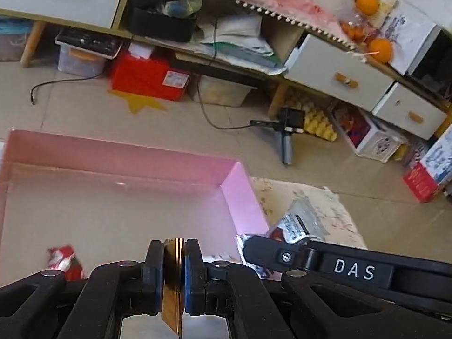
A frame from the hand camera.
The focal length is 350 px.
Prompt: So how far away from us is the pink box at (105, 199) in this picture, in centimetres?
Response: 33.7 centimetres.

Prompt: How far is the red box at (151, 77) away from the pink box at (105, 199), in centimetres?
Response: 75.7 centimetres.

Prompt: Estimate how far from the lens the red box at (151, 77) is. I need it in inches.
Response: 40.6 inches.

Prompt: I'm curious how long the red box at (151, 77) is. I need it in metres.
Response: 0.232 metres.

